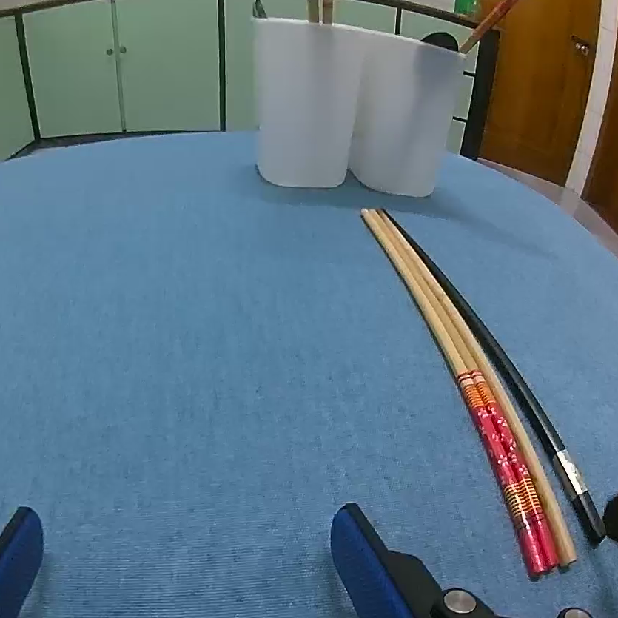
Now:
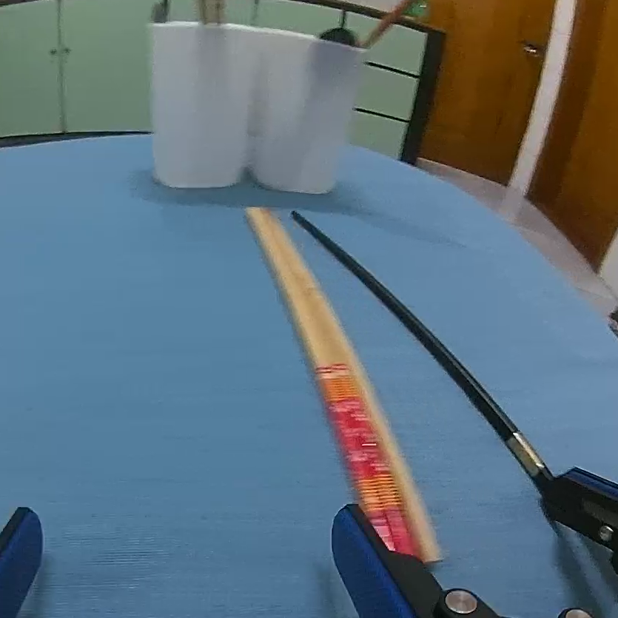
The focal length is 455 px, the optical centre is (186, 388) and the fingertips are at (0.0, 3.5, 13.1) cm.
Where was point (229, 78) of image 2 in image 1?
[337, 79]
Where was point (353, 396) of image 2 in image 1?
[493, 401]
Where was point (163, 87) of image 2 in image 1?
[271, 86]
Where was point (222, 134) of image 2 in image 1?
[330, 134]
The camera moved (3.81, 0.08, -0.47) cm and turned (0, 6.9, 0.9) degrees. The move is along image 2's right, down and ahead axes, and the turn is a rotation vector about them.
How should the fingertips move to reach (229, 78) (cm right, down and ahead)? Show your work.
Same point in image 1: (337, 79)
Lens distortion: too large to triangulate
Estimated depth ≈ 24.4 cm
Right of the camera ≈ 2.8 cm
Down from the camera ≈ -20.1 cm
Offset = (right, down, depth) − fingertips = (2.8, -20.1, 24.4) − (0.0, 3.5, 13.1) = (2.8, -23.6, 11.3) cm
Would closing now pinch that exact spot? no
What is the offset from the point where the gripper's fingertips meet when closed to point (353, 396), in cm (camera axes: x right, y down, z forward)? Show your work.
Same point in image 1: (493, 401)
Lens distortion: too large to triangulate
Estimated depth ≈ 17.5 cm
Right of the camera ≈ 6.8 cm
Down from the camera ≈ 0.3 cm
Offset = (right, down, depth) − fingertips = (6.8, 0.3, 17.5) − (0.0, 3.5, 13.1) = (6.8, -3.2, 4.4) cm
Would closing now pinch that exact spot? no
